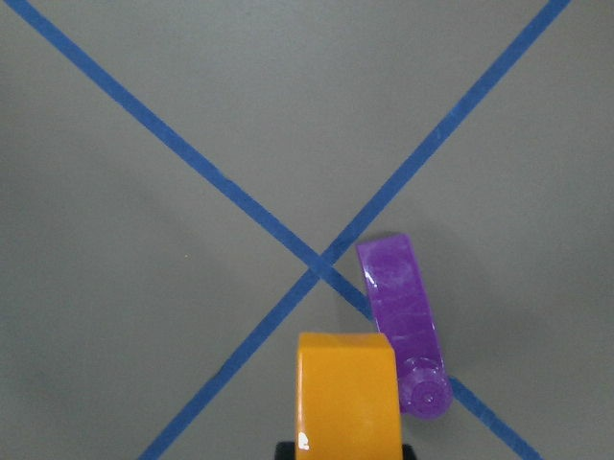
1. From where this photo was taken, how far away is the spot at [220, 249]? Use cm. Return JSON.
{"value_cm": 27.9}
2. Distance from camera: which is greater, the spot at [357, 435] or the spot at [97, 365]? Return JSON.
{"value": "spot at [97, 365]"}
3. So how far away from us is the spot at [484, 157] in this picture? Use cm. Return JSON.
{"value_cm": 26.8}
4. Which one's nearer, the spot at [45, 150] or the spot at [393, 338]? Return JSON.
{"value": "spot at [393, 338]"}
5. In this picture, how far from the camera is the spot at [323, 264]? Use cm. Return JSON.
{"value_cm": 27.6}
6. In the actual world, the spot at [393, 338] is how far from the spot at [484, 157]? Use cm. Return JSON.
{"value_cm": 12.2}
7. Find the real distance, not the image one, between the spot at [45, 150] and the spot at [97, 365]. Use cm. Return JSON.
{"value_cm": 14.2}
